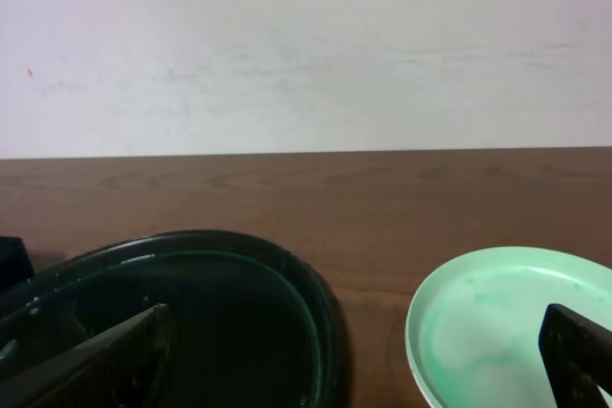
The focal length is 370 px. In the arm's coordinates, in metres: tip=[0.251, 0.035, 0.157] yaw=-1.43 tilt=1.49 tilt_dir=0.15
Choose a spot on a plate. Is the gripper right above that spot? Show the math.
Plate: at (481, 300)
Spot straight below the gripper: below the picture
Offset right in the picture ≈ 0.087 m
Offset up in the picture ≈ 0.157 m
Picture right, in the arm's axes = (cos(yaw), sin(yaw)) = (cos(-1.43), sin(-1.43)) = (0.140, -0.990)
Picture up, in the arm's axes = (-sin(yaw), cos(yaw)) = (0.990, 0.140)
Move = offset right · picture right + offset up · picture up = 0.087 · (0.140, -0.990) + 0.157 · (0.990, 0.140) = (0.168, -0.064) m
Goal = tip + move = (0.251, 0.035) + (0.168, -0.064) = (0.419, -0.029) m
Distance to move = √(0.168² + (-0.064)²) = 0.180 m
Lined up (within 0.02 m)? 0.180 ≥ 0.02, so no
